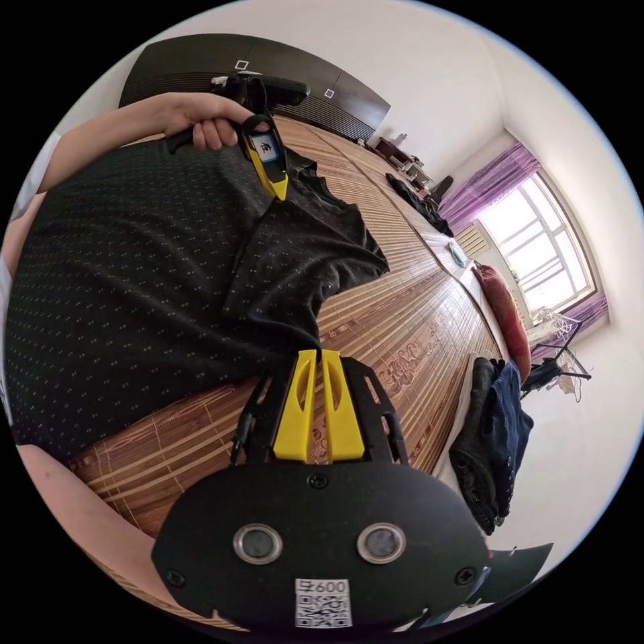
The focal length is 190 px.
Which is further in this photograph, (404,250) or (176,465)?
(404,250)

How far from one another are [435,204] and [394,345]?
4.05 m

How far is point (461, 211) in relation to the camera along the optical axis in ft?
8.77

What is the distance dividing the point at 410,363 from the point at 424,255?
47.6 cm

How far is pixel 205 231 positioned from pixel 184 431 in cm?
24.1

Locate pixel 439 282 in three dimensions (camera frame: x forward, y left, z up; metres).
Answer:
(0.504, -0.357, 0.146)

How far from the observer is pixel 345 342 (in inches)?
10.05

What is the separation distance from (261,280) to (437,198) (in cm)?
441.4

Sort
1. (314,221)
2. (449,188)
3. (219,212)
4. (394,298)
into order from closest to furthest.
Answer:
(219,212), (314,221), (394,298), (449,188)

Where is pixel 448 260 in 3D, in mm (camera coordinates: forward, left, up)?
(712, -568, 317)

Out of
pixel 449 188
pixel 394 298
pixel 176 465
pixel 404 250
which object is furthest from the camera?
pixel 449 188

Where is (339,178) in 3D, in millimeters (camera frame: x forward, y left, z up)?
(502, -53, 500)

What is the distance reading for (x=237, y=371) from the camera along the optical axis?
6.70 inches

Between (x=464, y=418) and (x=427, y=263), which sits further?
(x=427, y=263)

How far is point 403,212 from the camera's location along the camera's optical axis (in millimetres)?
671

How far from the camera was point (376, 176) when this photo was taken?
0.76 m

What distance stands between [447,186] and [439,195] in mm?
312

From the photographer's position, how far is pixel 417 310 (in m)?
0.36

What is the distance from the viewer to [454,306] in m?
0.46

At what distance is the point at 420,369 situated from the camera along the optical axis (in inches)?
11.07

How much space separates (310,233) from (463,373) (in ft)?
1.44

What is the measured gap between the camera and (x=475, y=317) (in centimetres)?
51.7

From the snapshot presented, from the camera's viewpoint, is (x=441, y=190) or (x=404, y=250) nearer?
(x=404, y=250)
